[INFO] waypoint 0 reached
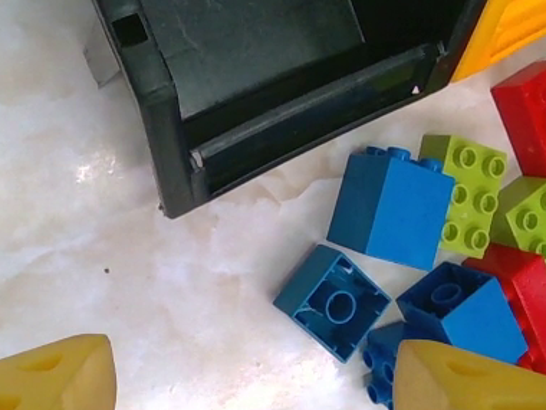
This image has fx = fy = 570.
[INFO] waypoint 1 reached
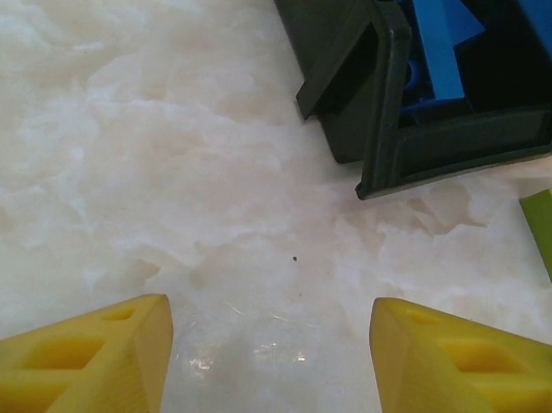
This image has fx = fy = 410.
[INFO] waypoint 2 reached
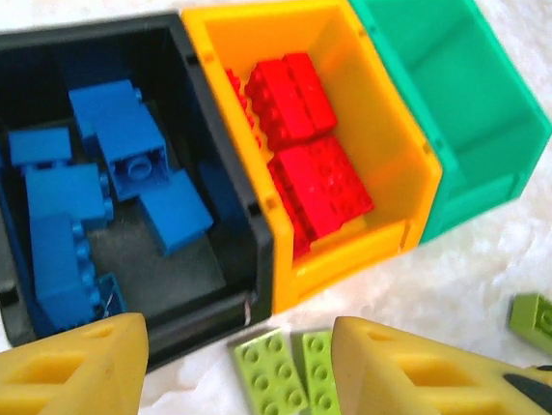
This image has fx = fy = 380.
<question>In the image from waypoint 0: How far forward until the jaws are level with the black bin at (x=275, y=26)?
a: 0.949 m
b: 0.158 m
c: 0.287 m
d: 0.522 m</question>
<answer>b: 0.158 m</answer>
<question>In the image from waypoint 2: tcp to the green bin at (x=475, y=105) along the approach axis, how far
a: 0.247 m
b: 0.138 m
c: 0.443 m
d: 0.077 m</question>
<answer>a: 0.247 m</answer>
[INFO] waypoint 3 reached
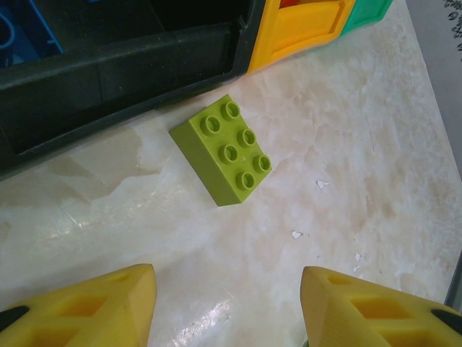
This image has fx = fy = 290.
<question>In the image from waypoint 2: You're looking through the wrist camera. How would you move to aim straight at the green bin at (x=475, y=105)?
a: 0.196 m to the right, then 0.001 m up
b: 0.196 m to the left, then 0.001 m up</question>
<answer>a: 0.196 m to the right, then 0.001 m up</answer>
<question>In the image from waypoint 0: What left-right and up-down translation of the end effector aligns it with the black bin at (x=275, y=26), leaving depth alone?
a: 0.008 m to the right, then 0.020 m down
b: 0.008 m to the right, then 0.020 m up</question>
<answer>b: 0.008 m to the right, then 0.020 m up</answer>
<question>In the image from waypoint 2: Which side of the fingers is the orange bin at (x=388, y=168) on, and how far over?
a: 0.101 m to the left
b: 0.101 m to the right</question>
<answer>b: 0.101 m to the right</answer>
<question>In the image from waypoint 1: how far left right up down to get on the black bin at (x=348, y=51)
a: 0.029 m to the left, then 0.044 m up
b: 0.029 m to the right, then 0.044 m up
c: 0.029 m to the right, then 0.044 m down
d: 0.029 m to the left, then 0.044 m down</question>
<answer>b: 0.029 m to the right, then 0.044 m up</answer>
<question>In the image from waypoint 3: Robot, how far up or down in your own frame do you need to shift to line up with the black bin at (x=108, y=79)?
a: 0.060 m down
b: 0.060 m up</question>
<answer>b: 0.060 m up</answer>
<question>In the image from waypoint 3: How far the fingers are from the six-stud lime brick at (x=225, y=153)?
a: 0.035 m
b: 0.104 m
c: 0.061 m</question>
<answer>c: 0.061 m</answer>
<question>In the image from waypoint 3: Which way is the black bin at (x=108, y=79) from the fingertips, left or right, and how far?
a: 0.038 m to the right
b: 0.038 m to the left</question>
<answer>b: 0.038 m to the left</answer>
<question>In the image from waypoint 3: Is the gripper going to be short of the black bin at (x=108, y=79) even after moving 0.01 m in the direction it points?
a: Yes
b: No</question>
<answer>a: Yes</answer>
